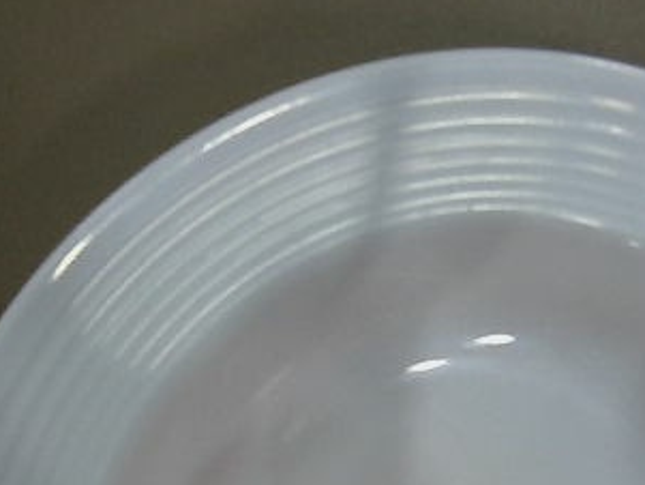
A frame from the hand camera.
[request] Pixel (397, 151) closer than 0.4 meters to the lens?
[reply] Yes.
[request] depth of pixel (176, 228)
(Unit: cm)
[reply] 17.9 centimeters.
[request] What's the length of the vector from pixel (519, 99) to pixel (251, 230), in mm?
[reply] 55 millimeters.
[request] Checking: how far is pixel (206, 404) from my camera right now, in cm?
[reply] 18.4 centimeters.
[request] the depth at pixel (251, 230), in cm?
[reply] 18.1 centimeters.
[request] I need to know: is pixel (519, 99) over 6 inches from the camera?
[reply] Yes.
